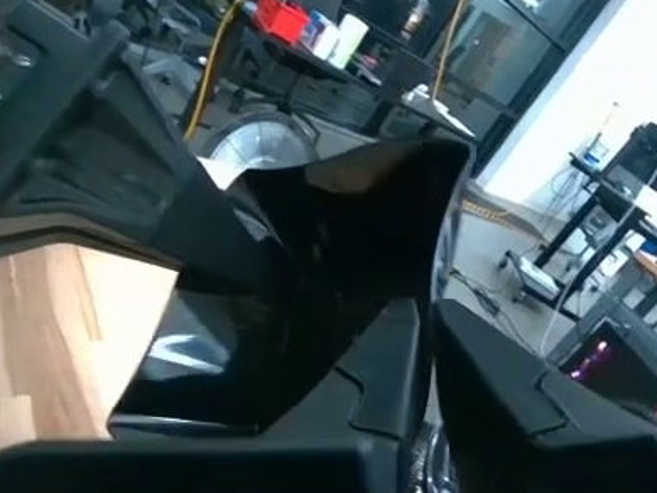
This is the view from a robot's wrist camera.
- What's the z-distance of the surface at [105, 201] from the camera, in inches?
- 5.7 in
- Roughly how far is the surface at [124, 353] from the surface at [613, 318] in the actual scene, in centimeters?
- 284.3 cm
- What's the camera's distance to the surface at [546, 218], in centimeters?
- 502.1 cm
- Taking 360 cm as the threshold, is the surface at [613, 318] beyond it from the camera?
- Nope
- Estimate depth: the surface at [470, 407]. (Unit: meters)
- 0.076 m
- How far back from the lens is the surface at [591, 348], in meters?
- 2.734 m
